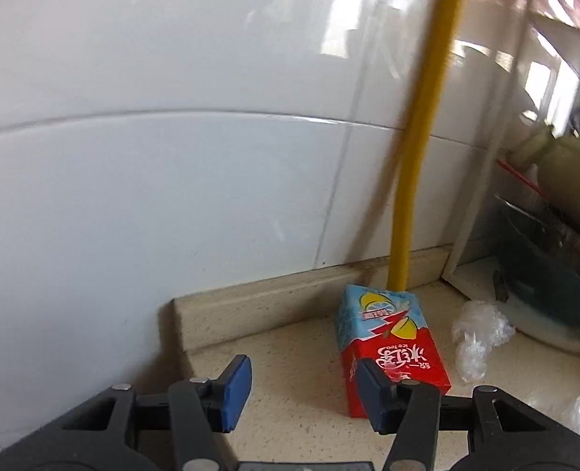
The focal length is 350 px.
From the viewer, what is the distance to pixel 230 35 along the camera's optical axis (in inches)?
6.72

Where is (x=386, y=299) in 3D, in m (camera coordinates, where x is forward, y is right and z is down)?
(0.278, 0.079, 0.052)

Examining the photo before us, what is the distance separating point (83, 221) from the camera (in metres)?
0.179

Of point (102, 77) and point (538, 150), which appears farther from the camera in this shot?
point (538, 150)

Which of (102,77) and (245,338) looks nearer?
(102,77)

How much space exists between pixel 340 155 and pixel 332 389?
0.559 feet

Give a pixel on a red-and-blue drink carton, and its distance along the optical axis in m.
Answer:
[390,347], 0.232 m

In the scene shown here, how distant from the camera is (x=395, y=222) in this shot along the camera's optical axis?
0.952 ft

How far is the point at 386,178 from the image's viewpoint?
0.287 metres

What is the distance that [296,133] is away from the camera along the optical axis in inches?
8.89

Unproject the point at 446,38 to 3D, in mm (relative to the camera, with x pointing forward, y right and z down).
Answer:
(222, 117, -156)

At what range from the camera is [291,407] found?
0.216 metres

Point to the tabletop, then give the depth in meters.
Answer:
(282, 356), 0.258 meters

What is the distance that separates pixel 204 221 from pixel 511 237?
0.362 metres

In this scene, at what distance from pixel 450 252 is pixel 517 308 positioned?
110 mm

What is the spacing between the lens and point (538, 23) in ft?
0.823

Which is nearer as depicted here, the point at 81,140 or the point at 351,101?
the point at 81,140

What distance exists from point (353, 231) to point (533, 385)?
23.5 centimetres

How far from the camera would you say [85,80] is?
5.65 inches
